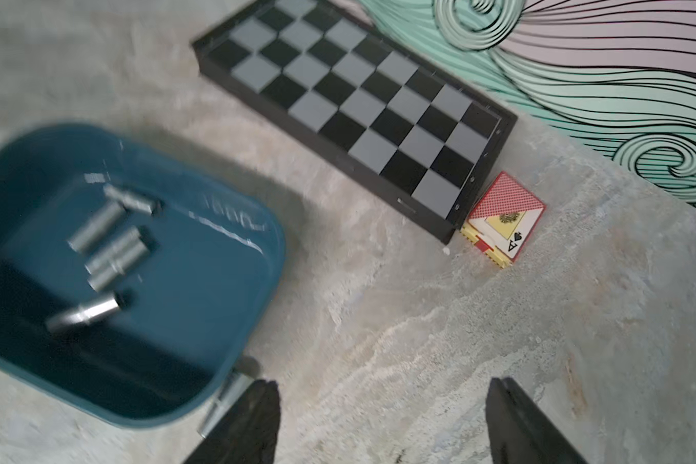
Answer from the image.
Side offset from my fingertips to the silver socket @ x=110, y=213? Report lengths in metres.
Answer: 0.246 left
Checking: how far is the silver socket @ x=110, y=213 from my camera right now? Report lengths in metres. Digits only.
Answer: 0.316
